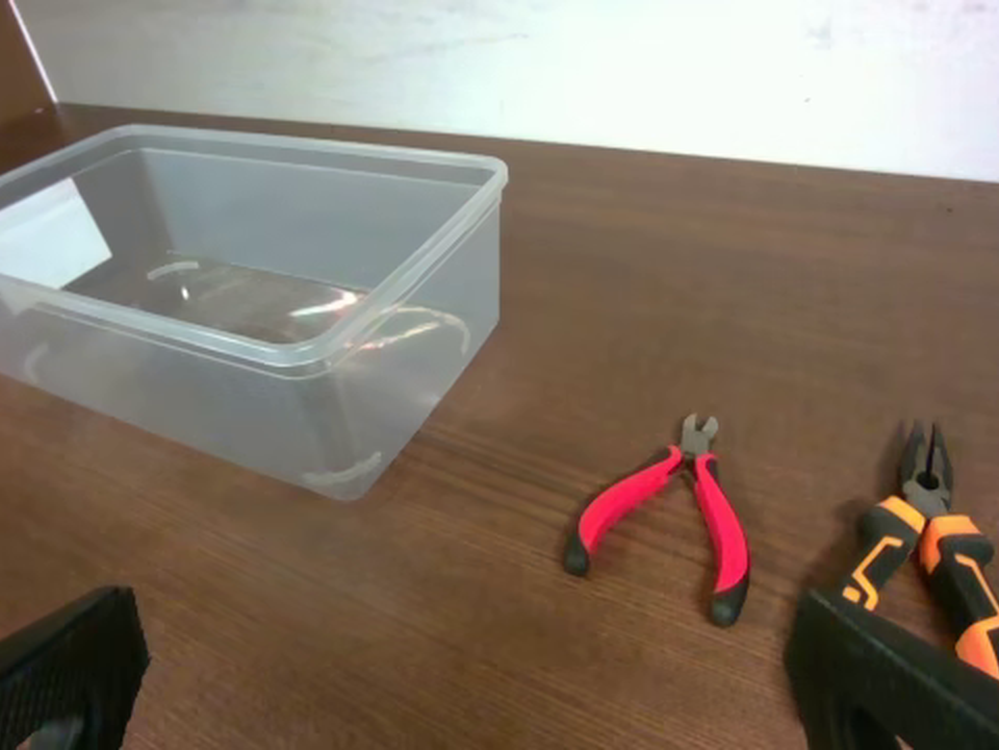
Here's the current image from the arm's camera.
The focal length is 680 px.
- Trading the positions of the orange-and-black pliers at (914, 517) and the red pliers at (687, 457), which of them, the red pliers at (687, 457) or the orange-and-black pliers at (914, 517), moves to the right?
(1) the red pliers
(2) the orange-and-black pliers
- 1
- Would a robot be mistaken if it reported that the red pliers at (687, 457) appears left of the orange-and-black pliers at (914, 517) in the camera image?
(1) no
(2) yes
- 1
